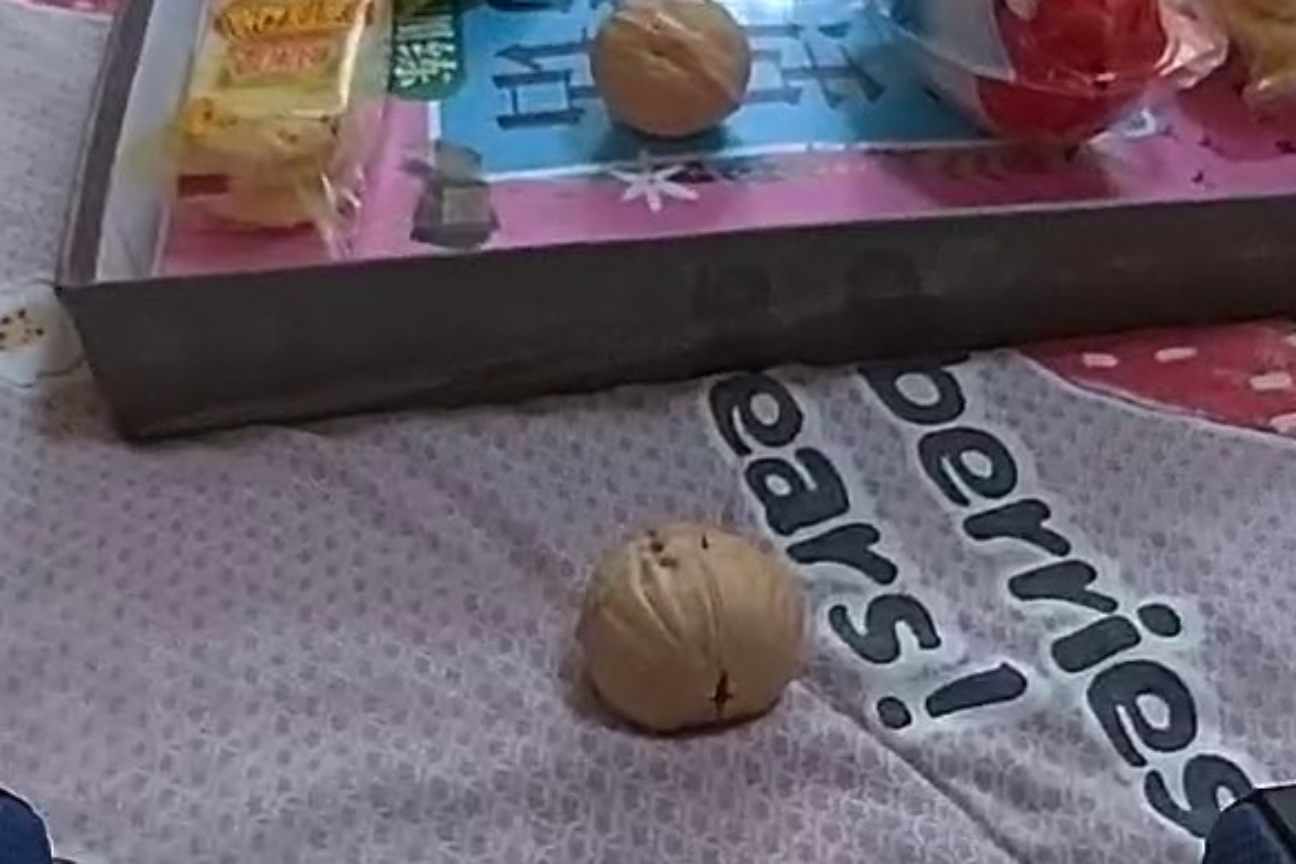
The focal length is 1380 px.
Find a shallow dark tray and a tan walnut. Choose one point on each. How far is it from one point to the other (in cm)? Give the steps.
Shallow dark tray: at (791, 308), depth ≈ 25.1 cm
Tan walnut: at (691, 624), depth ≈ 19.3 cm
Offset in the image plane ≈ 5.3 cm
Depth offset = 25.1 − 19.3 = 5.8 cm
Total distance = √(offset in the image plane² + depth offset²) = √(5.3² + 5.8²) = 7.9 cm
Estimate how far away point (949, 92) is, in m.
0.293
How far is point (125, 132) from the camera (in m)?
0.275
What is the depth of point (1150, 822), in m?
0.184
